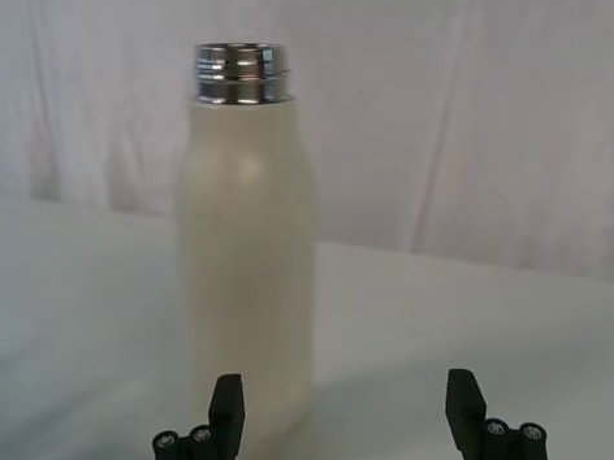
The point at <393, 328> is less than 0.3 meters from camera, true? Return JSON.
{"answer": false}
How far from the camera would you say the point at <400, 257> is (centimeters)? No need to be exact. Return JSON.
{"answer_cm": 55}
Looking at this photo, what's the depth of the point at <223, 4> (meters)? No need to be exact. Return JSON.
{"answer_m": 0.59}
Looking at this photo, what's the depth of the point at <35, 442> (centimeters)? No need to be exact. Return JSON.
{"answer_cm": 31}
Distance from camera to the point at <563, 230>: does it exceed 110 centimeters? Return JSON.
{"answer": false}
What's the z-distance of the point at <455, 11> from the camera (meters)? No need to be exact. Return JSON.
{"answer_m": 0.51}
